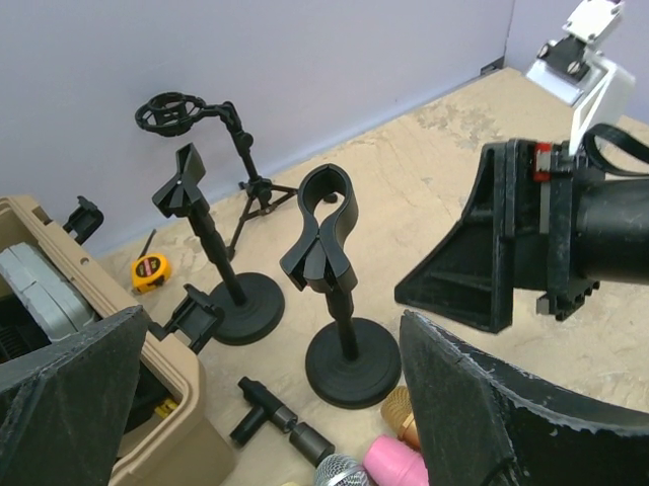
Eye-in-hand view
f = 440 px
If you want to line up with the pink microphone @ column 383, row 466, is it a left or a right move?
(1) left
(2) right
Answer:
(2)
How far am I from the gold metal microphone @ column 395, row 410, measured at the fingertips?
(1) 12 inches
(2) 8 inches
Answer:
(1)
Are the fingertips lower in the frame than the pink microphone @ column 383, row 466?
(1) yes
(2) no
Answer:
(2)
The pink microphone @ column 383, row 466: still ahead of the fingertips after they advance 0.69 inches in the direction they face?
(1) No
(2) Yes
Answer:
(2)
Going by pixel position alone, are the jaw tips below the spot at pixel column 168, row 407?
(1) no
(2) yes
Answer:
(1)
